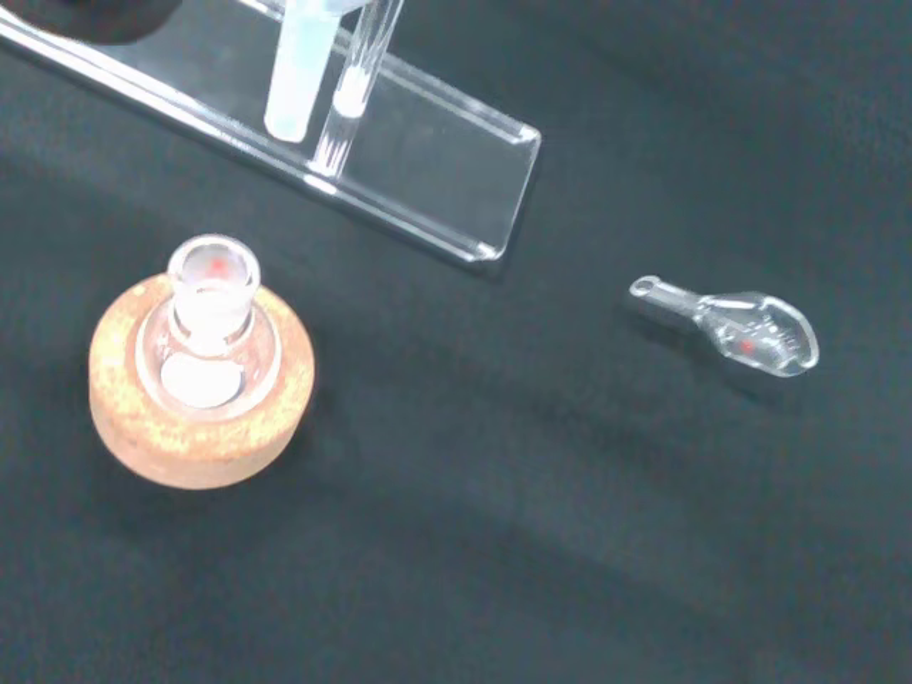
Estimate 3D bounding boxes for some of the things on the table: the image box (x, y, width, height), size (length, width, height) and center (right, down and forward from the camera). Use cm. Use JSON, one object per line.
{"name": "small glass pear-shaped flask", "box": [135, 235, 147, 185], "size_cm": [4.8, 3.8, 8.3], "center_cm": [-8.8, 0.4, 31.0]}

